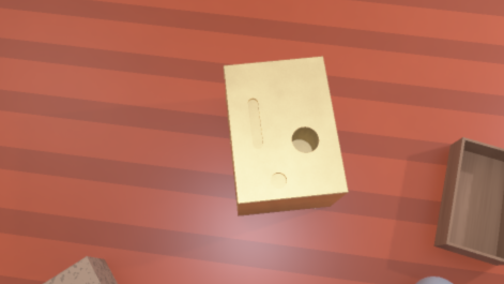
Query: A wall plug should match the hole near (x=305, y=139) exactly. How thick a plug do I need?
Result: 1 in
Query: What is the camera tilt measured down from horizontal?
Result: 73 degrees
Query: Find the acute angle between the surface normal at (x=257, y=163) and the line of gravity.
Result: 0 degrees
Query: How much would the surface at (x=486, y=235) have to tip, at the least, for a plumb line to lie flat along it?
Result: 90 degrees
